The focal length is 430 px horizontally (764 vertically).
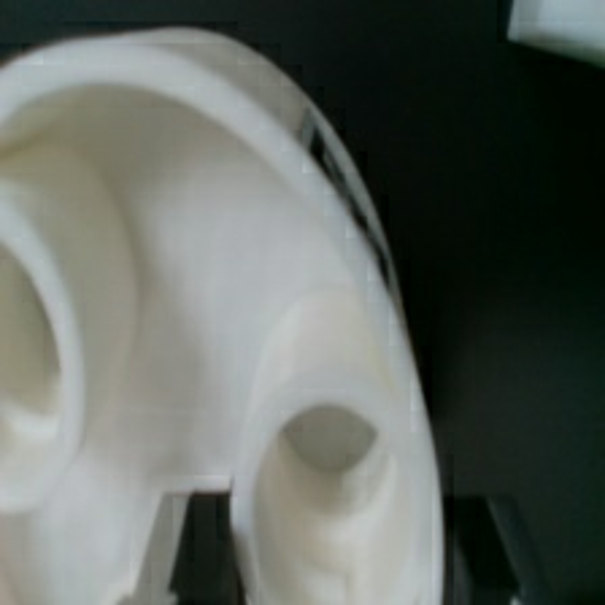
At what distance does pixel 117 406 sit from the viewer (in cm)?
9.1

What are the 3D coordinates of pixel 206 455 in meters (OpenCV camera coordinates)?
(-0.022, 0.019, 0.092)

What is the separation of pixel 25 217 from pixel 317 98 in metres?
0.052

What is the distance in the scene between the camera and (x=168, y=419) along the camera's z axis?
0.298 ft

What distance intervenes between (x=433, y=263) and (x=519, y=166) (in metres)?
0.020

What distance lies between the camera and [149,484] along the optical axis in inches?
3.71

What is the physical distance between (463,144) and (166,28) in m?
0.061

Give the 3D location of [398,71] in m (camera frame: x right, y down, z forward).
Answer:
(0.018, -0.025, 0.084)

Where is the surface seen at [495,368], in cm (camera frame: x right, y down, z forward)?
(4.2, 0.9, 9.5)

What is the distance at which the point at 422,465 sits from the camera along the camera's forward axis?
6.6 centimetres

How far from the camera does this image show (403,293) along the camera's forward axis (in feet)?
0.304

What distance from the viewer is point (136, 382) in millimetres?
89

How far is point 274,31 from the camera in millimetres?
84

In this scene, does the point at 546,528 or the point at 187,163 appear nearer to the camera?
the point at 187,163

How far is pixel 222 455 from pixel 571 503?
0.081m

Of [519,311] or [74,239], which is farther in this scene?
[519,311]

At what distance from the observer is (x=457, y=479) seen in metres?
0.101

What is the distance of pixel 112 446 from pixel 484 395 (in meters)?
0.082

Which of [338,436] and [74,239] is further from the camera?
[338,436]

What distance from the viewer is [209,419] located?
0.296 ft
